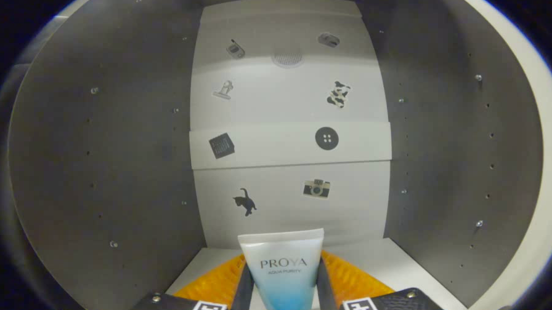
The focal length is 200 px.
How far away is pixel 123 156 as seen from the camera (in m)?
0.165

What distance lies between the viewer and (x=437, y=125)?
7.36 inches

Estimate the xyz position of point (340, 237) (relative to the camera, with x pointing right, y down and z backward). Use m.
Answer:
(0.115, 0.167, -0.319)

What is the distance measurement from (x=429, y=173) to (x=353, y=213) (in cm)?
15.8

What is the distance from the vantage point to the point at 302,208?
324 mm

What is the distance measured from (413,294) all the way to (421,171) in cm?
22.6

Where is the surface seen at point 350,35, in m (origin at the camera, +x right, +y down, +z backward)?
(0.146, -0.287, -0.323)

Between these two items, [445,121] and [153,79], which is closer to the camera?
[445,121]

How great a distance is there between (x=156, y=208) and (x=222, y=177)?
135mm

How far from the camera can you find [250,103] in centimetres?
33.1

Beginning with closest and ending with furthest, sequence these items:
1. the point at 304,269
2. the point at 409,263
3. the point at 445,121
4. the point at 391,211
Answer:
the point at 304,269 < the point at 445,121 < the point at 409,263 < the point at 391,211

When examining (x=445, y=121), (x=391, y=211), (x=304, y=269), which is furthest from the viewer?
(x=391, y=211)

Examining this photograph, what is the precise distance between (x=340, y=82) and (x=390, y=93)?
0.092 m

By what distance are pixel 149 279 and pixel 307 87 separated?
0.394m

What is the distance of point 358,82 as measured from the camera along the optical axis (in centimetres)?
32.2

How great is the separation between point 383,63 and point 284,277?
1.291 ft

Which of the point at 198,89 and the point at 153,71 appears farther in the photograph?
the point at 198,89

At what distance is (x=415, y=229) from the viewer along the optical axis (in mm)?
223

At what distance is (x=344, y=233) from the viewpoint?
320 millimetres

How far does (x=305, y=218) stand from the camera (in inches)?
12.72

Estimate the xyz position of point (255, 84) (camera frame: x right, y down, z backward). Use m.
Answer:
(-0.035, -0.141, -0.331)

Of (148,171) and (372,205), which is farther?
(372,205)

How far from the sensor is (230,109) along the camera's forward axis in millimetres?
332
